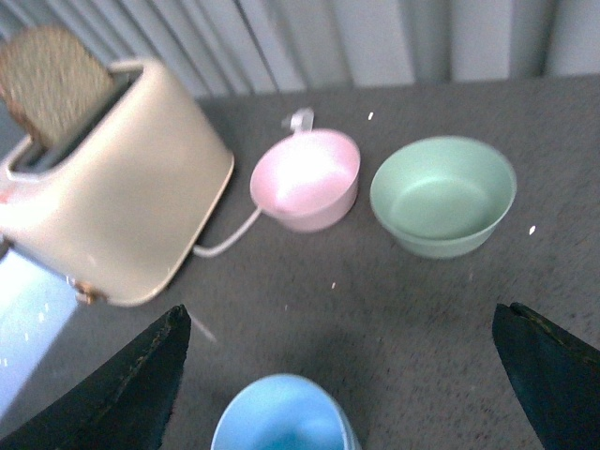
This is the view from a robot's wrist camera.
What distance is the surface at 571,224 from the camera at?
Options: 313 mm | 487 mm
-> 313 mm
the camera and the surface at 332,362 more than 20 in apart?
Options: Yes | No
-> No
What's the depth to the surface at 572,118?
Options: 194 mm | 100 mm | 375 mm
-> 375 mm
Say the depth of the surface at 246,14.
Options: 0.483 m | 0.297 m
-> 0.483 m
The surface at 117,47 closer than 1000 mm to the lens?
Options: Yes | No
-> Yes
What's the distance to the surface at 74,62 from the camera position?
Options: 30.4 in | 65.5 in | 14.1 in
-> 14.1 in
